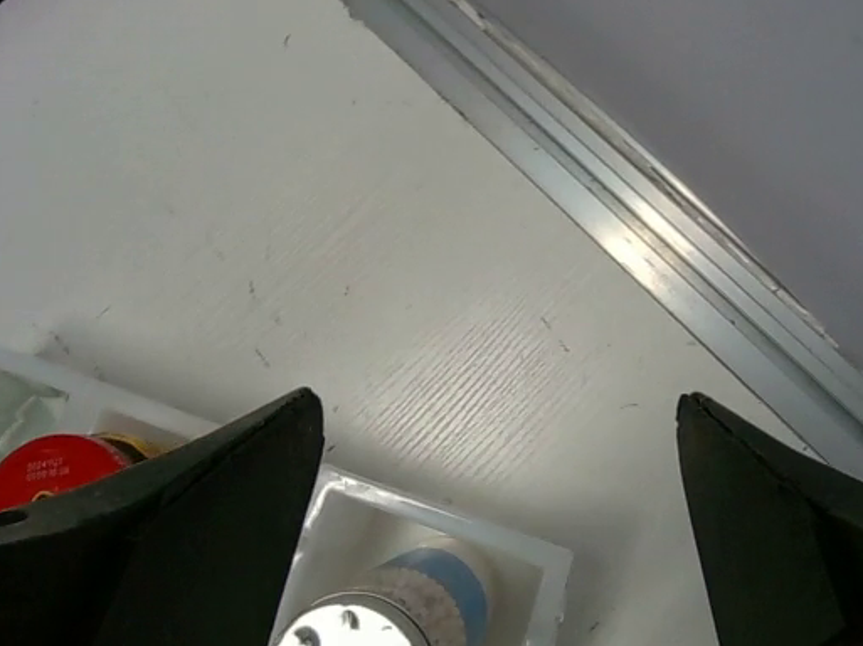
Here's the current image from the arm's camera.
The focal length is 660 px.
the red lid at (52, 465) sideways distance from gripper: left by 17.2 cm
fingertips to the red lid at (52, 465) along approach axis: 3.3 cm
